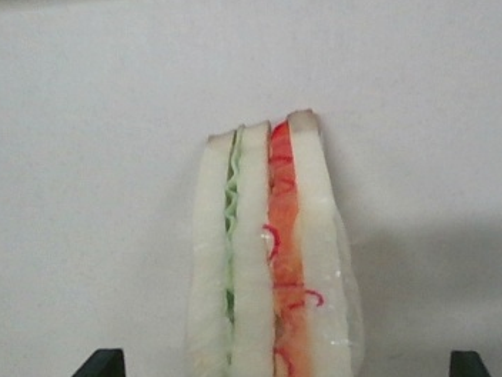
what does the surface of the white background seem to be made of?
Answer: it's a plain, smooth whitish surface, but i can't tell what material it is.
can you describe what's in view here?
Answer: a sandwich with pale bread and layers of green and red-orange filling sits against a plain whitish surface. two dark gripper tips poke in at the bottom, one on each side of it. there's a soft shadow off to the right.
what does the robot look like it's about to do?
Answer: probably pick up the sandwich
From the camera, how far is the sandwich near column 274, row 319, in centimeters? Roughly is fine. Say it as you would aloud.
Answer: sixteen centimetres
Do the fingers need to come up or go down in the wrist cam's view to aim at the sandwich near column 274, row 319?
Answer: up
